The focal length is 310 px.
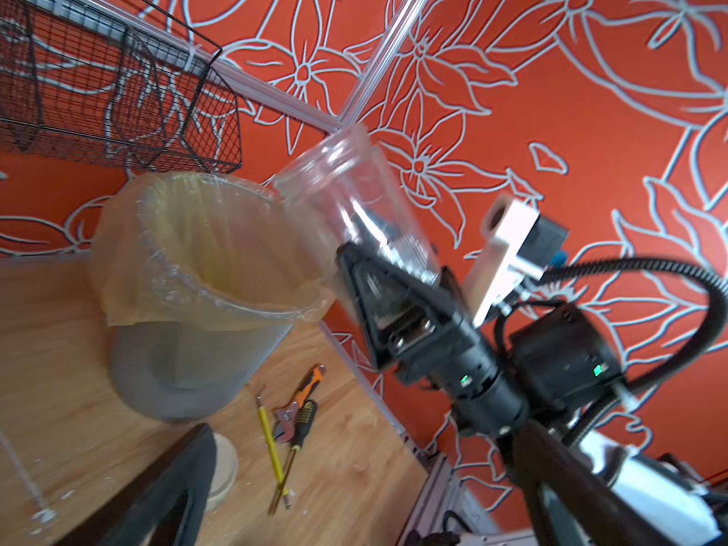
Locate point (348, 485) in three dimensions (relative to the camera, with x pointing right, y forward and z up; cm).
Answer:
(-2.8, 58.4, -37.2)

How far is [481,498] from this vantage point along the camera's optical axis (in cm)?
75.5

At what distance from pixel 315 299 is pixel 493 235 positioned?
0.834ft

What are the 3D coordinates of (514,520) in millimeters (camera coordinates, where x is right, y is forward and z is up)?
(348, 723, -535)

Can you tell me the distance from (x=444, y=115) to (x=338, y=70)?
0.860ft

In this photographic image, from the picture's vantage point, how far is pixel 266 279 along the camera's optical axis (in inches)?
22.87

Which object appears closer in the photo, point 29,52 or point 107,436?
point 29,52

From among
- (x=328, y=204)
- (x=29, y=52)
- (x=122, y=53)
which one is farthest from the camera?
(x=122, y=53)

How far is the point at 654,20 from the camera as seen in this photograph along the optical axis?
1.677 ft

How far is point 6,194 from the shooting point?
17.35 inches

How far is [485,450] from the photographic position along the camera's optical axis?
740 millimetres

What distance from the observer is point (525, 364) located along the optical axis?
25.9 centimetres

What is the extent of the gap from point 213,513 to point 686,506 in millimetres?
547

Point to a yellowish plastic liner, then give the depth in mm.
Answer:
(185, 305), 316 mm

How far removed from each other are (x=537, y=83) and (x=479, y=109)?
112 millimetres

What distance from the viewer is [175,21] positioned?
417 millimetres

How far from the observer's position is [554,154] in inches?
23.58

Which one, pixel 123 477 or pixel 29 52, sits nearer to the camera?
pixel 29 52
